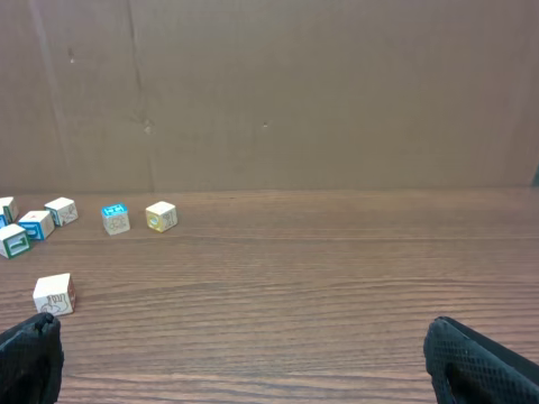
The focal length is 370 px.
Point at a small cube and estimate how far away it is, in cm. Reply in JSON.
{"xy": [11, 242], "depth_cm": 45.3}
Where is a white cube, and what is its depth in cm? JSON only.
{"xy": [61, 208], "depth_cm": 52.3}
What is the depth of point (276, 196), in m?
0.611
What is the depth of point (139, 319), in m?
0.355
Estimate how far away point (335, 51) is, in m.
0.545
